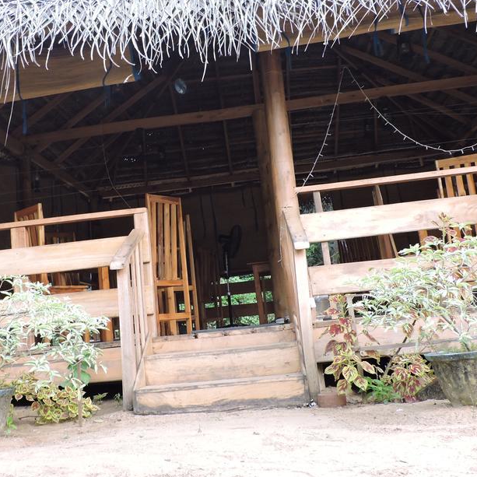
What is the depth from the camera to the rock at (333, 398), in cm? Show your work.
Edges: (316, 398), (347, 398)
Physical size parallel to the image plane ≈ 16.6 cm
Apparent size = 347 - 316 = 31 px
Focal length ≈ 650 px
Distance from the camera = focal length * physical size / apparent size = 650 * 16.6 / 31 = 348.1 cm
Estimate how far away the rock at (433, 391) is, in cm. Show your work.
Edges: (416, 396), (446, 396)
Physical size parallel to the image plane ≈ 15.8 cm
Apparent size = 446 - 416 = 30 px
Distance from the camera = focal length * physical size / apparent size = 650 * 15.8 / 30 = 342.3 cm
